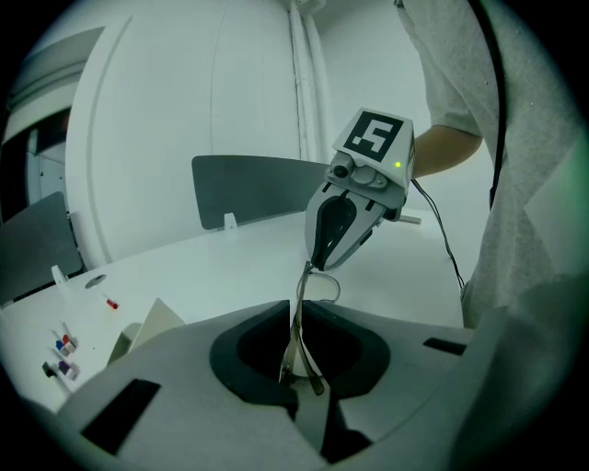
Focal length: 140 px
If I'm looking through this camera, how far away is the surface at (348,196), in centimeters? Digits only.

16.6

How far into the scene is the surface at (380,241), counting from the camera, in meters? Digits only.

0.309

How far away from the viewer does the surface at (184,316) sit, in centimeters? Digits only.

12.8

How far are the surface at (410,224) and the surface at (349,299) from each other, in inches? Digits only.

19.2

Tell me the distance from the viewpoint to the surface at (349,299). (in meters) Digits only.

0.155

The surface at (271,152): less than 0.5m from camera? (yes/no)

no

